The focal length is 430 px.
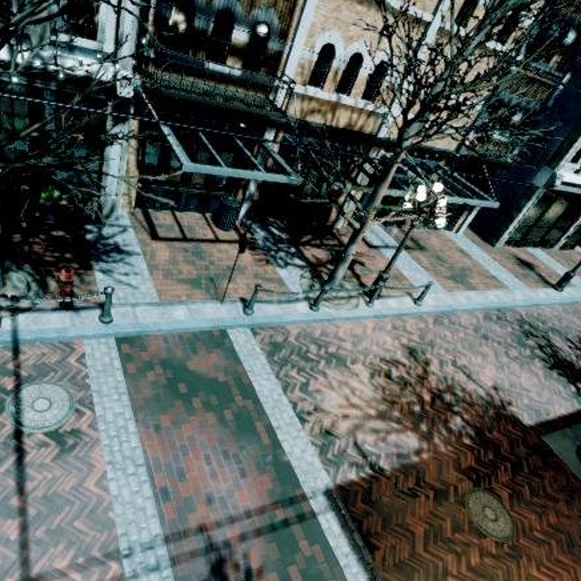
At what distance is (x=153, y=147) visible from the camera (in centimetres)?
1155

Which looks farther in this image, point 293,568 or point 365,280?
point 365,280

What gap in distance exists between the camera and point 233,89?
1130 cm

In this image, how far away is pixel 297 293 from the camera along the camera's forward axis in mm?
10774

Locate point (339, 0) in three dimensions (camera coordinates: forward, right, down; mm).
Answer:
(11140, 1147, -7177)

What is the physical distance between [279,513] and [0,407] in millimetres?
4861

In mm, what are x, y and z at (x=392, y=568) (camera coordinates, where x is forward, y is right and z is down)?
(6836, 1624, 4502)

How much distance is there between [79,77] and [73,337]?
562 centimetres

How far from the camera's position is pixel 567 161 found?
61.2 ft

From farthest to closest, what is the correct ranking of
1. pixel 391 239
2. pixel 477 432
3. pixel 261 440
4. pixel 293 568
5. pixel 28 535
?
pixel 391 239, pixel 477 432, pixel 261 440, pixel 293 568, pixel 28 535

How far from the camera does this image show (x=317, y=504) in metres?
7.21

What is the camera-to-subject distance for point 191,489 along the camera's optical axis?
6.57 meters

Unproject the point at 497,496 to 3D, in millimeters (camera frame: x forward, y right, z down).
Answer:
(8875, 4177, 4213)

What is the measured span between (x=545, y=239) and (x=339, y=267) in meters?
15.5

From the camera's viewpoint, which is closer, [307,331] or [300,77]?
[307,331]

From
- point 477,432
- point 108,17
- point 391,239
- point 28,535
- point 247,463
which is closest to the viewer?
point 28,535

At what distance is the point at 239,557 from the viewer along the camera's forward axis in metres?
6.06

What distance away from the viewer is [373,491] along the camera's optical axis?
7864mm

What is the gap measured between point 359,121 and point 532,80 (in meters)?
6.97

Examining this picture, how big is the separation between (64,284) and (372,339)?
7.66 meters

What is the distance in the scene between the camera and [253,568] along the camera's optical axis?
6.02 m

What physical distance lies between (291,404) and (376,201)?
17.3 feet
